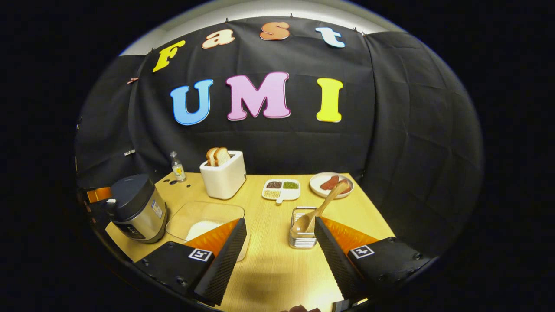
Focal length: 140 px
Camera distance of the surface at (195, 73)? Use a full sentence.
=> The surface at (195, 73) lies at roughly 582 millimeters from the camera.
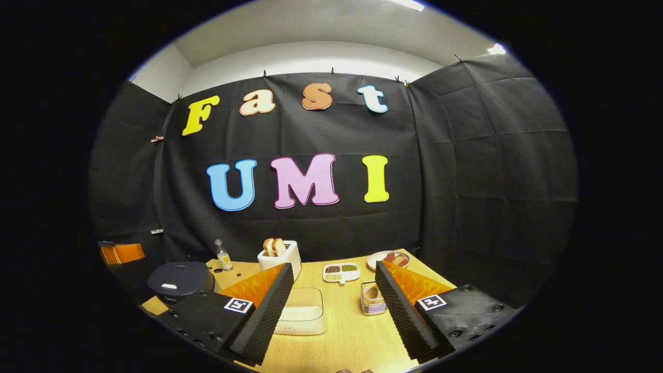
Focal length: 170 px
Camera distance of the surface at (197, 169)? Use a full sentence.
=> The surface at (197, 169) lies at roughly 759 millimeters from the camera.
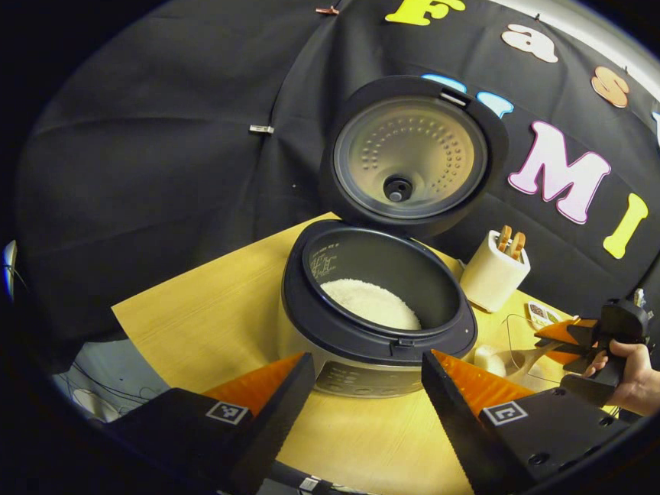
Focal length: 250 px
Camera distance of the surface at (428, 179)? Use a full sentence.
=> The surface at (428, 179) lies at roughly 301 millimeters from the camera.
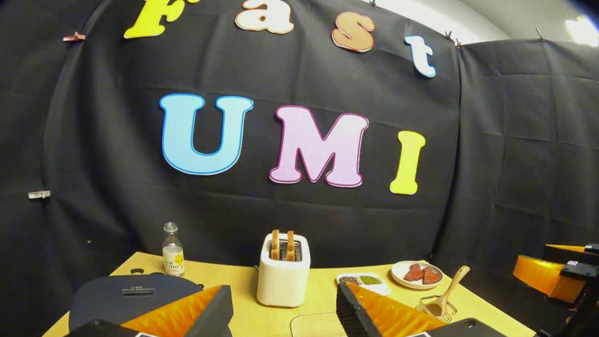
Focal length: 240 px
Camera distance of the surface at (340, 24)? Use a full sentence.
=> The surface at (340, 24) lies at roughly 815 millimeters from the camera.
